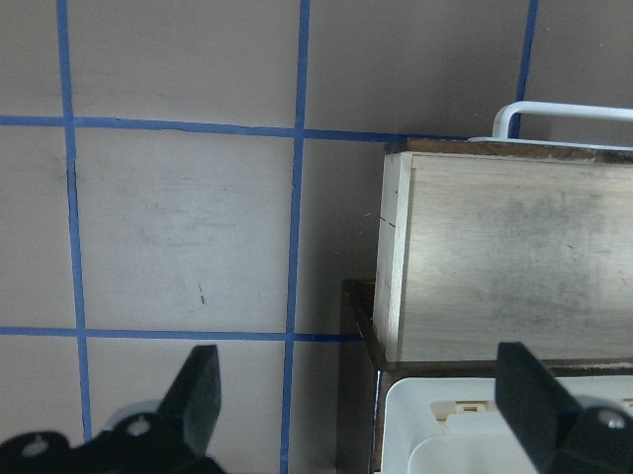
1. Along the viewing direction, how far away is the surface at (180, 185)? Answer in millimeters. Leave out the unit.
500
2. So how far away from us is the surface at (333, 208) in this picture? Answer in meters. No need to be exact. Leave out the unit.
0.52
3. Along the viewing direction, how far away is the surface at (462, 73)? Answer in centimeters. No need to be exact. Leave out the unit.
49
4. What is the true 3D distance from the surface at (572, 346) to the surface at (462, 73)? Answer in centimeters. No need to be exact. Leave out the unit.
30
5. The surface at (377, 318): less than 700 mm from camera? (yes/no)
yes
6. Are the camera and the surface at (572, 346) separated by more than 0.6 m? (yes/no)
no
